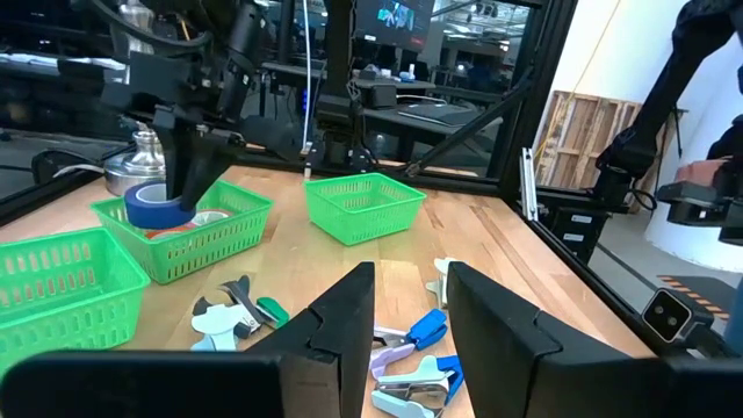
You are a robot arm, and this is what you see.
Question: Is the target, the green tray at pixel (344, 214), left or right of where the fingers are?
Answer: left

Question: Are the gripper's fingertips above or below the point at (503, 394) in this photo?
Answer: above

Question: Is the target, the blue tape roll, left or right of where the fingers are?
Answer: left

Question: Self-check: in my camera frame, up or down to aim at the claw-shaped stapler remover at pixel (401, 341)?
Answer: down

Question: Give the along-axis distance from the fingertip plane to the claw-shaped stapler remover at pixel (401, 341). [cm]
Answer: 17.7

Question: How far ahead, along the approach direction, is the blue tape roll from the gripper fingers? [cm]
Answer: 23.5

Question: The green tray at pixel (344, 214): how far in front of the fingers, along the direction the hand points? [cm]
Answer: 35.8

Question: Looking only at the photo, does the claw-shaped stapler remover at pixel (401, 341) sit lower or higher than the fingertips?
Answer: lower

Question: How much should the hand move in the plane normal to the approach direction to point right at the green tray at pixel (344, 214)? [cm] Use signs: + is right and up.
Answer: (-5.1, -11.2)

